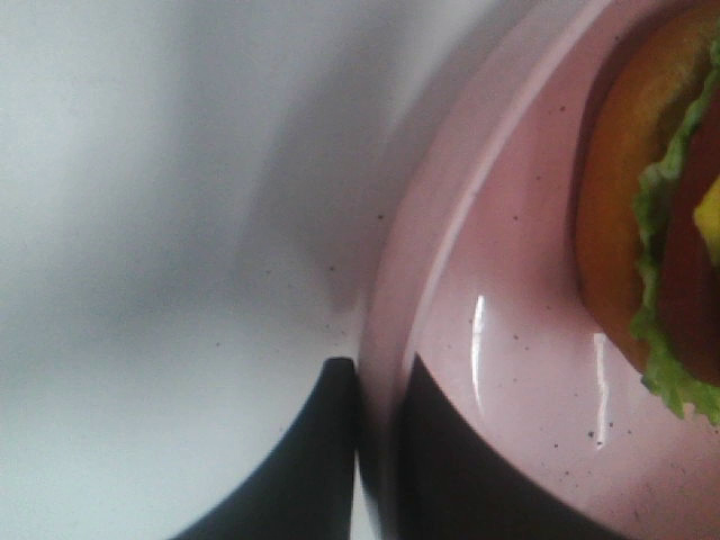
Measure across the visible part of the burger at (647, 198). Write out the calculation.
Physical size ≈ 8.1 cm
Opposite edges: (647, 38), (647, 387)
Size in pixels = 387 - 38 = 349 px
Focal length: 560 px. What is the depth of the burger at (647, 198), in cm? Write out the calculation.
Depth = focal length * physical size / size in pixels = 560 * 8.1 / 349 = 13.0 cm
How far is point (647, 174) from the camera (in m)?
0.121
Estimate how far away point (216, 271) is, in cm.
12.6
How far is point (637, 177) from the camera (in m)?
0.124
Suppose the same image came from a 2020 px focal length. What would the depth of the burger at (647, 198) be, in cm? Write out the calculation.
Depth = focal length * physical size / size in pixels = 2020 * 8.1 / 349 = 46.9 cm
